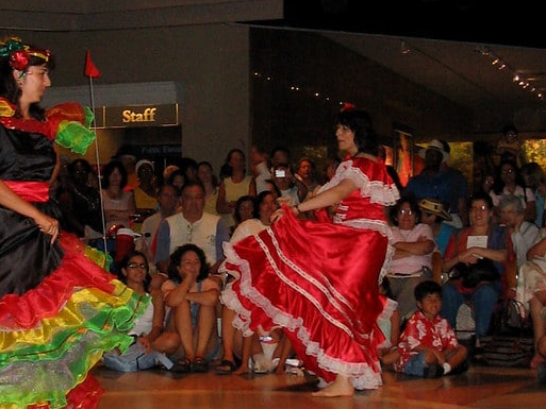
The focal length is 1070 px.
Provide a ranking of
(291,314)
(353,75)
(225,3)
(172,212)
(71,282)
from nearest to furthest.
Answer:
1. (71,282)
2. (291,314)
3. (172,212)
4. (225,3)
5. (353,75)

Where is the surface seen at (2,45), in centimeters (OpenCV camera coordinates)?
(-116, -69, 455)

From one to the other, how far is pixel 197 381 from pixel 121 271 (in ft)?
6.23

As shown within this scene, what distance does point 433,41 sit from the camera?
43.5 ft

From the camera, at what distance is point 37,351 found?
4164 millimetres

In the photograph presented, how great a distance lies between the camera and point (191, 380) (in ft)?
22.7

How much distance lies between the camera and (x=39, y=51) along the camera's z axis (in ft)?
15.0

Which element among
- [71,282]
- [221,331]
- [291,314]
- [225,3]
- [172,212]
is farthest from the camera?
[225,3]

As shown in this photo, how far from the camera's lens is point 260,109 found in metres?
12.3

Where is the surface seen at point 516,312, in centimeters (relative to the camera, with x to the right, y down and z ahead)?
(182, 81, 802)

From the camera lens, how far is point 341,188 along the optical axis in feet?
20.0

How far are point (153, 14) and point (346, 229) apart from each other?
6.83 m

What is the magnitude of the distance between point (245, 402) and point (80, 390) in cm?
153

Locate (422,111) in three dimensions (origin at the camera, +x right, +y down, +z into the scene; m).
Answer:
(2.46, -1.55, 17.77)

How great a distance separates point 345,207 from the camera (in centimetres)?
625

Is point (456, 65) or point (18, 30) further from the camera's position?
point (456, 65)

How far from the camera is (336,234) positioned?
6.19 metres

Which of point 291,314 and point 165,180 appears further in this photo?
point 165,180

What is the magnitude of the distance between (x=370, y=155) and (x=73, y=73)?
25.0 ft

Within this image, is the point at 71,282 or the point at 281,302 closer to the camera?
the point at 71,282

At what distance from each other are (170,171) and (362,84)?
519cm

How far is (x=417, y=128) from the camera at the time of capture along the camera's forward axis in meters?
17.5

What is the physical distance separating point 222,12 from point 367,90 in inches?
144
